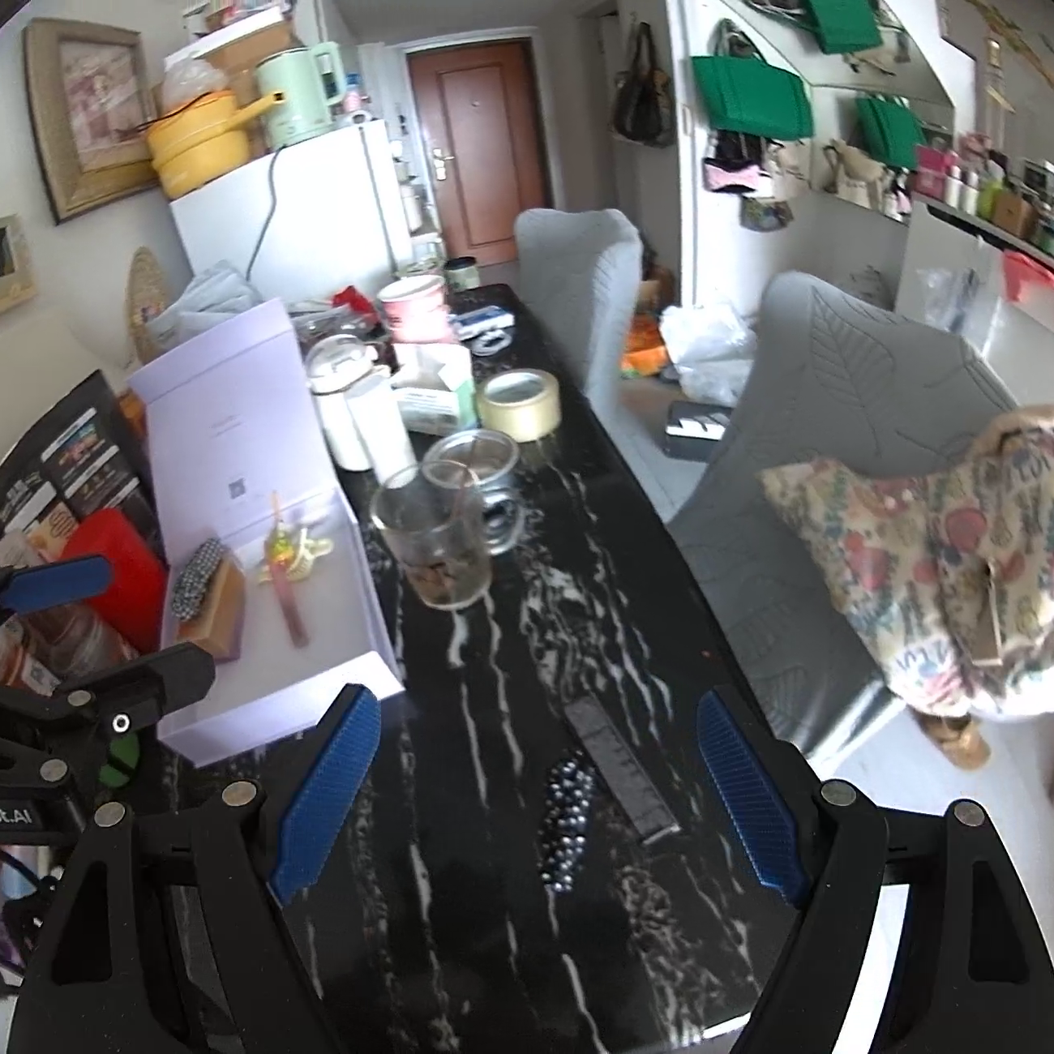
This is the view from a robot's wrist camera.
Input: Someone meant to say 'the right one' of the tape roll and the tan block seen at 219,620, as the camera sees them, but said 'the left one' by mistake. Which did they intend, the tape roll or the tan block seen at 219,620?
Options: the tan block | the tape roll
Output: the tape roll
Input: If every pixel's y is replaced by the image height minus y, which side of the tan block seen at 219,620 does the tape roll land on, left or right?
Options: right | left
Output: right
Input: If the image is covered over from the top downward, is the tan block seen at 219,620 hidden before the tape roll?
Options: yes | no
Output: no
